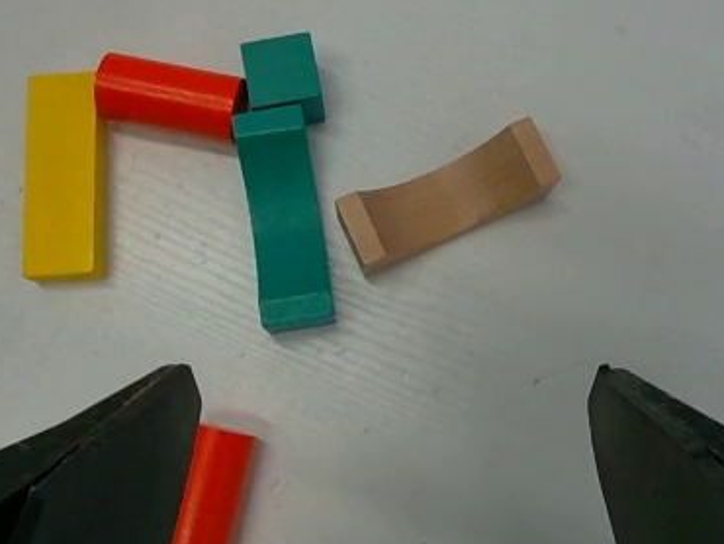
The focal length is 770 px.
Prompt: Along the gripper's pointing direction, how far is the fingertip plane from the teal curved block seen at [271, 137]?
Options: 7.7 centimetres | 12.7 centimetres
Response: 12.7 centimetres

Prompt: I'm aiming for the teal curved block seen at [271, 137]: left or right from here?
Options: right | left
Response: left

Prompt: The gripper needs to line up with the red cylinder seen at [196, 102]; what side-to-side move does that take?
Options: left 6.7 centimetres | right 6.7 centimetres
Response: left 6.7 centimetres

Prompt: Align with the teal cube seen at [280, 65]: left or right?
Options: right | left
Response: left

Prompt: Robot, how far are your fingertips from the yellow bar?
Options: 18.2 centimetres | 6.2 centimetres | 10.6 centimetres
Response: 18.2 centimetres

Prompt: distance from camera to the teal cube seen at [280, 65]?
Options: 17.7 centimetres | 26.8 centimetres
Response: 26.8 centimetres

Prompt: Would the gripper still be short of the red cylinder seen at [196, 102] after advancing 20 centimetres in the direction it points?
Options: Yes | No
Response: No

